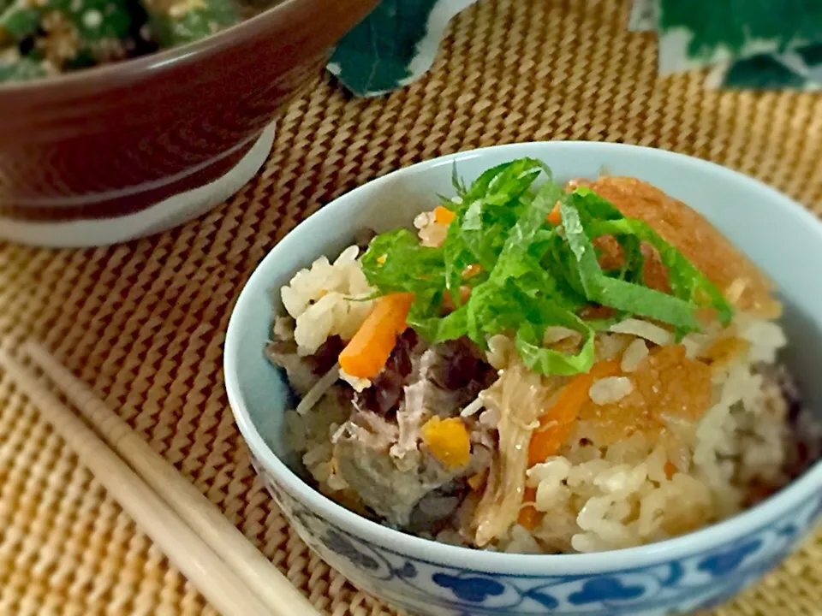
[request] Guess how far the cooked rice is from the lens. A rough figure will do. Don't use digits.
[reply] twenty-four centimetres
